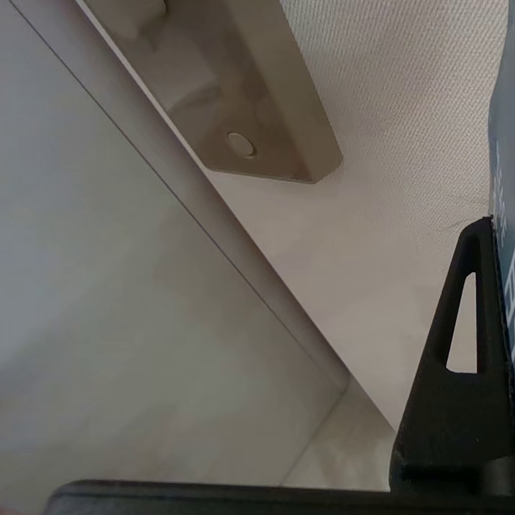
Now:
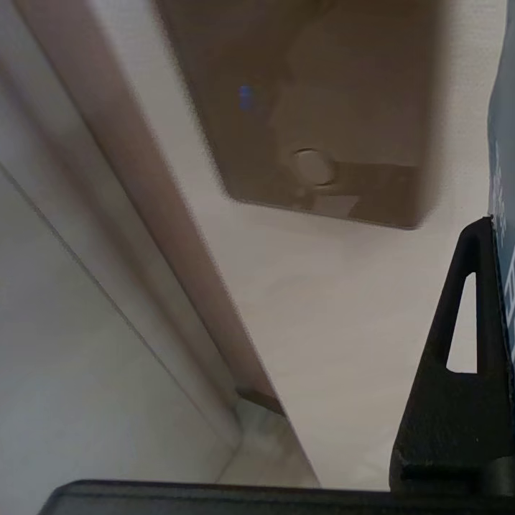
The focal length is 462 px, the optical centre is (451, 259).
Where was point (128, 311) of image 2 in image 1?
[241, 270]
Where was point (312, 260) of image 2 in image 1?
[291, 217]
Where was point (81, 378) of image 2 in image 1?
[209, 320]
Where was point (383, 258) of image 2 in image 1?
[331, 213]
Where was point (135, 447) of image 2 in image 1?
[254, 378]
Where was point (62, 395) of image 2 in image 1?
[197, 332]
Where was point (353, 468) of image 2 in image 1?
[392, 398]
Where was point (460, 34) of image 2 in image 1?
[302, 47]
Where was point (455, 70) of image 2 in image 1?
[310, 72]
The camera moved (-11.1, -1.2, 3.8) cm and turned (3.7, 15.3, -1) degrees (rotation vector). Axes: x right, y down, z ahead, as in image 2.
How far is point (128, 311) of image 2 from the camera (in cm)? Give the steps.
Same point in image 1: (241, 270)
Lens distortion: small
Without the rotation = (241, 270) rotated by (-3.7, -15.3, 1) degrees = (65, 299)
Parallax in x = 65 − 128 = -63 px
Pixels from centre = 65 − 451 = -386 px
Depth = (focal length × move right − pixels from centre × move ahead) / parallax = (462 × (-11.1) − (-386) × 3.8) / (-63) = (-5128.2 − (-1466.8)) / (-63) = -3661.4 / (-63) = 58.1 cm
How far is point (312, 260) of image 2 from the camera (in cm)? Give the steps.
Same point in image 1: (291, 217)
Lens distortion: small
Without the rotation = (291, 217) rotated by (-3.7, -15.3, 1) degrees = (136, 239)
Parallax in x = 136 − 312 = -176 px
Pixels from centre = 136 − 451 = -315 px
Depth = (focal length × move right − pixels from centre × move ahead) / parallax = (462 × (-11.1) − (-315) × 3.8) / (-176) = (-5128.2 − (-1197)) / (-176) = -3931.2 / (-176) = 22.3 cm
